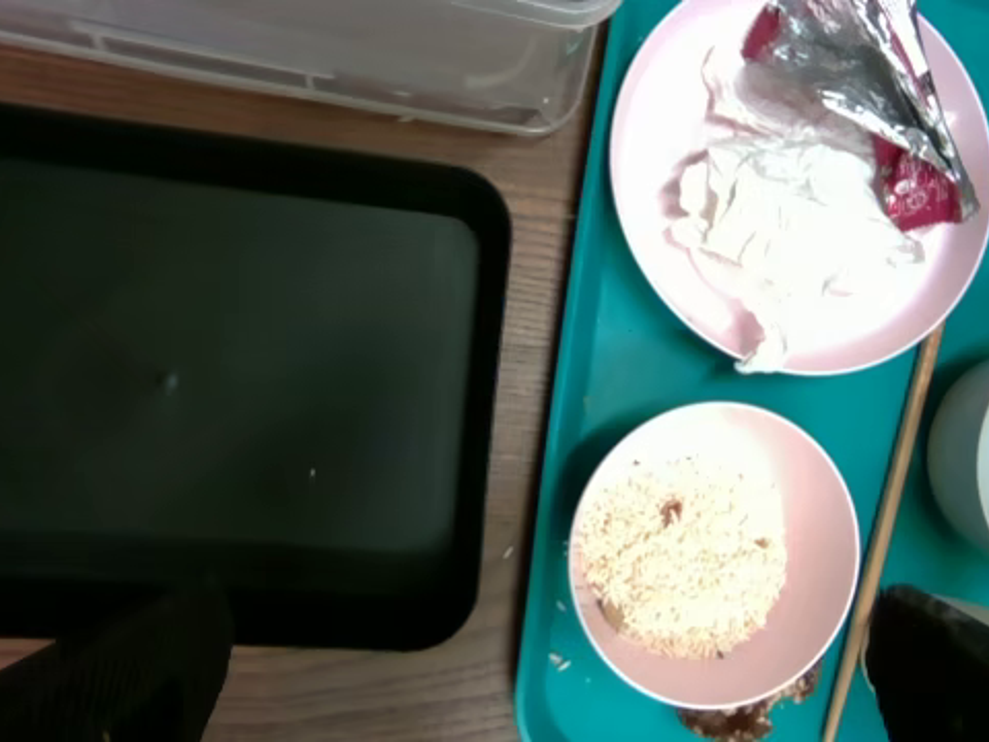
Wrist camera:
Query: Would the left arm have the shorter reach to the red-and-silver wrapper @ (x=841, y=44), if arms stood at the photo's left and right edges?
Result: no
Query: Suppose the red-and-silver wrapper @ (x=841, y=44) gets flicked horizontally so it crosses the whole picture before leaving. Does it go left or right?
Result: left
